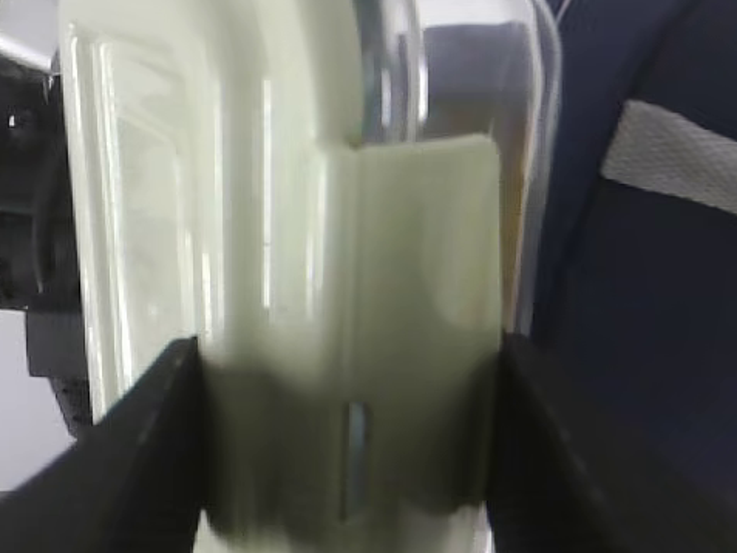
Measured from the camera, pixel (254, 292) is 10.1 cm away.
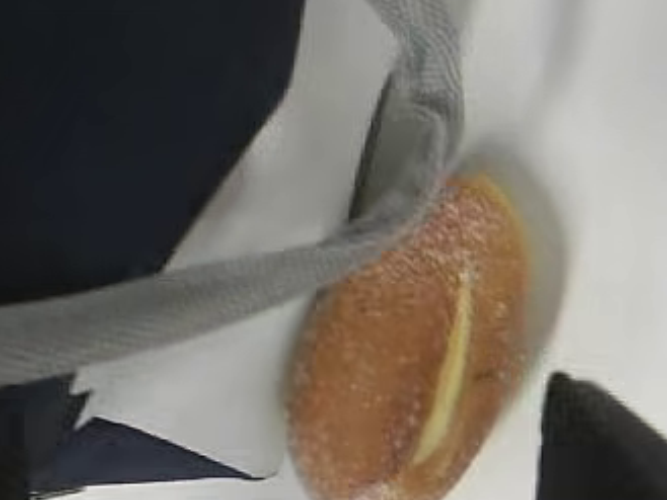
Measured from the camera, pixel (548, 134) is 33.3 cm away.
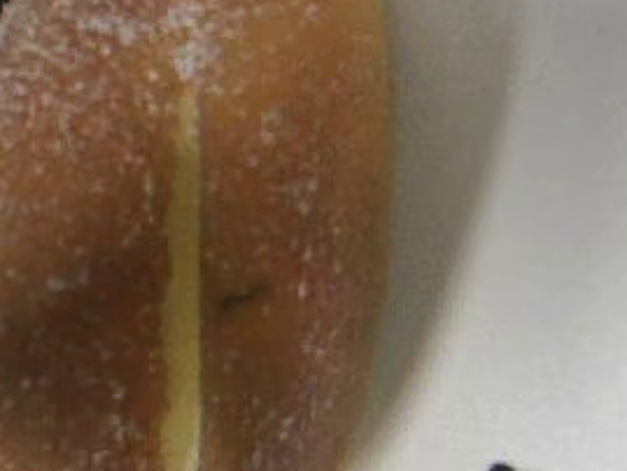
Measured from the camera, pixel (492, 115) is 17.4 cm away.
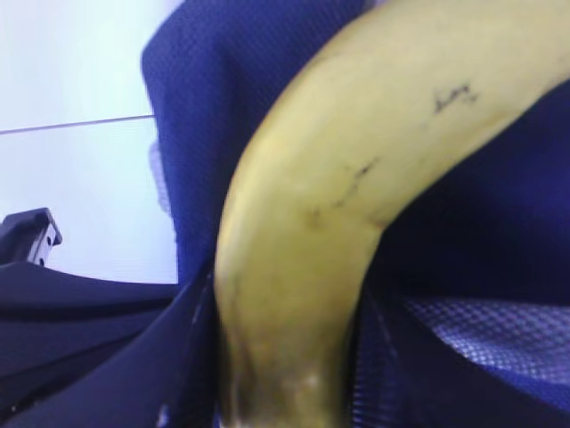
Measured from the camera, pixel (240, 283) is 8.6 cm away.
